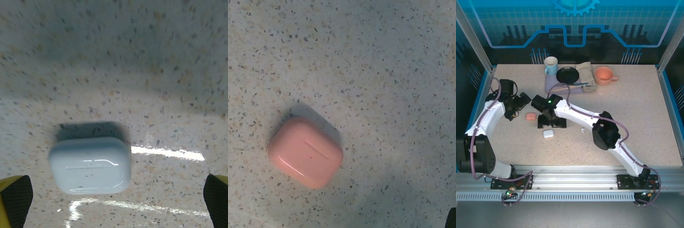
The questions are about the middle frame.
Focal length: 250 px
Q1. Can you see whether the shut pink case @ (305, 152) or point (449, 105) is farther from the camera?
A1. point (449, 105)

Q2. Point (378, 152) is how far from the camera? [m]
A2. 0.243 m

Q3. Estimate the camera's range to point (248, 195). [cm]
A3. 19.4 cm

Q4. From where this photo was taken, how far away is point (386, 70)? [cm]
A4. 23.6 cm

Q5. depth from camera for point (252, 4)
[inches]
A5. 7.1 in

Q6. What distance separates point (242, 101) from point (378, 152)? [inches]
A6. 5.3 in

